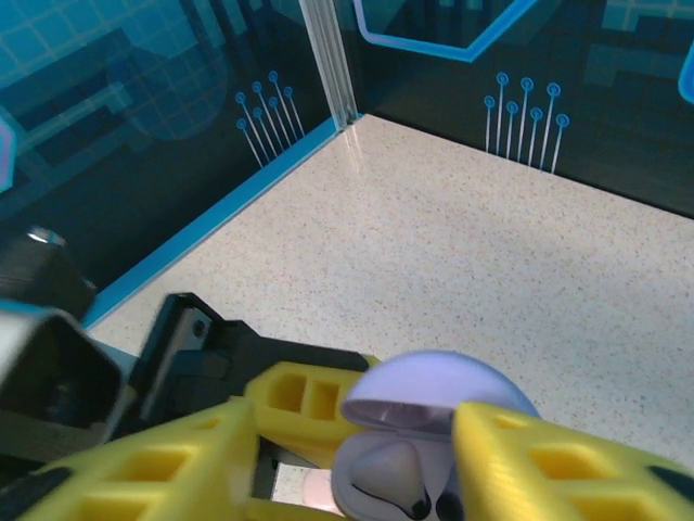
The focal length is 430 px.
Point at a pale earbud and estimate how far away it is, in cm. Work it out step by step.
Pixel: (386, 472)
Opposite edges: (365, 493), (422, 476)
Apparent size = sqrt((422 - 365)^2 + (493 - 476)^2) = 59 px
Actual size: about 1.4 cm
Distance = focal length * actual size / apparent size = 430 * 1.4 / 59 = 10.2 cm
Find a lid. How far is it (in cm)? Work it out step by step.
Pixel: (413, 391)
Opposite edges: (354, 386), (527, 398)
Apparent size = sqrt((527 - 354)^2 + (398 - 386)^2) = 173 px
Actual size: about 3.8 cm
Distance = focal length * actual size / apparent size = 430 * 3.8 / 173 = 9.4 cm
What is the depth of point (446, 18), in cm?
58.7
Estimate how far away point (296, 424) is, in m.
0.111
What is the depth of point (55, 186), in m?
0.579
